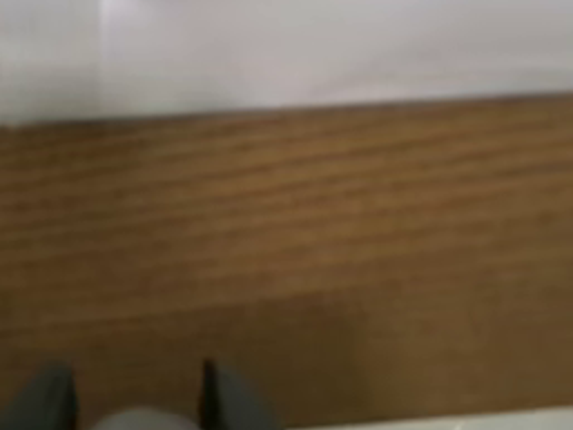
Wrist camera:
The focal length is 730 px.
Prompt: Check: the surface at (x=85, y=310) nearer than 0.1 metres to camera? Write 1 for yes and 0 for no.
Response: 0

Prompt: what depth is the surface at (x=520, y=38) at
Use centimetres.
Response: 28.3 centimetres

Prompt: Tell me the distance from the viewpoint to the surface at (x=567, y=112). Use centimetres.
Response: 30.7 centimetres

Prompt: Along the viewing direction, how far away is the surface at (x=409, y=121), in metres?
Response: 0.291 metres

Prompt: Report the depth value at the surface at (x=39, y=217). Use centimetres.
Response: 23.7 centimetres

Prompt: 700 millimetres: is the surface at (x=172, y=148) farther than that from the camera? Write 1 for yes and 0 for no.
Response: 0

